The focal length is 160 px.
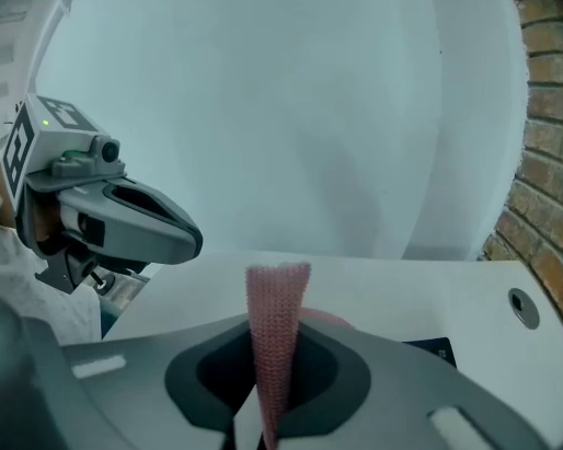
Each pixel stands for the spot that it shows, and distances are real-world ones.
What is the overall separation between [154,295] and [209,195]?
15.26 inches

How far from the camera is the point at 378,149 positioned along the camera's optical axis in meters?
0.311

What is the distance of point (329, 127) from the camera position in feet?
1.082

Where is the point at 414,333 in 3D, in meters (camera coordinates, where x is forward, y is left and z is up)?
(0.110, -0.122, -0.096)

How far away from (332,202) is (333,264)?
248 millimetres

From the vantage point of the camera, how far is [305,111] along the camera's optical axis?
0.327 m

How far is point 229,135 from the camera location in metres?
0.408

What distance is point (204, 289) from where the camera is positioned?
182mm

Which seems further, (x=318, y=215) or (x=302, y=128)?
(x=318, y=215)

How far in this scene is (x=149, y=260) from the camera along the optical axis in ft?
0.275

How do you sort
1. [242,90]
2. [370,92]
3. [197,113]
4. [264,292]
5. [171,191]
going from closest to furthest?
1. [264,292]
2. [370,92]
3. [242,90]
4. [197,113]
5. [171,191]

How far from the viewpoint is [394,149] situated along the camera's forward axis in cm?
29.4

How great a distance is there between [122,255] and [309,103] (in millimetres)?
404

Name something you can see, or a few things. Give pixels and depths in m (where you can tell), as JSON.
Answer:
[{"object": "keyboard", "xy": [431, 348]}, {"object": "cloth", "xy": [277, 307], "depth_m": 0.074}]

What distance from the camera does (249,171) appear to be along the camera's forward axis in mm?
437

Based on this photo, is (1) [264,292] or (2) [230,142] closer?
(1) [264,292]

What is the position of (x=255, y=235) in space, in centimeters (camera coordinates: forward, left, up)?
(53.5, 8.4, -3.6)

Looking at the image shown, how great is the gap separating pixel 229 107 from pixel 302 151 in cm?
23.1
